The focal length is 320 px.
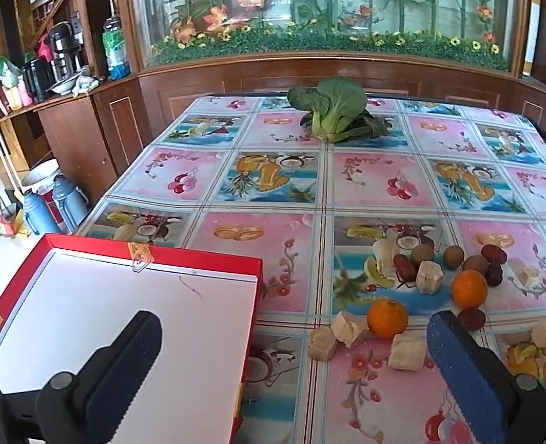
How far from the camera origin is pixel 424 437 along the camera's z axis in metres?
0.154

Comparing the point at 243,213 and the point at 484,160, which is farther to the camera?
the point at 484,160

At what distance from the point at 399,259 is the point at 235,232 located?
165 mm

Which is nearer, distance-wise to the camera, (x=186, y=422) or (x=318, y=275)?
(x=186, y=422)

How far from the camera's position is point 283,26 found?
1.118 m

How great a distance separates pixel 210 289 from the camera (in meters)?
0.264

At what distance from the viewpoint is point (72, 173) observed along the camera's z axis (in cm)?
142.0

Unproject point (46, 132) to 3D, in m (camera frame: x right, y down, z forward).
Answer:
(-1.171, -0.457, 1.268)

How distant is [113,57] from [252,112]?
1.019 metres

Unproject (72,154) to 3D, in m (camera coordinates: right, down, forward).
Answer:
(-1.024, -0.341, 1.343)

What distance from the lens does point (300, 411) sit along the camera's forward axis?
18.3 centimetres

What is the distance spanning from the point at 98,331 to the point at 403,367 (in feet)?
0.794

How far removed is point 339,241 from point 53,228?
1608 millimetres

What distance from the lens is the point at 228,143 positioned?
0.488 metres

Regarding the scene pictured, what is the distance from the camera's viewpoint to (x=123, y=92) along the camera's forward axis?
1223 millimetres

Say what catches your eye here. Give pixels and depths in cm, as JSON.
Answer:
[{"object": "fruit-print cloth", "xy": [379, 184], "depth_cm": 37.0}, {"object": "green leafy cabbage", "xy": [334, 108], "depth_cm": 43.1}]

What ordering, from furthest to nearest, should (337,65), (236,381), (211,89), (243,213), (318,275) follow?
(211,89)
(337,65)
(243,213)
(318,275)
(236,381)

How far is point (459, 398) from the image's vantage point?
0.070 metres
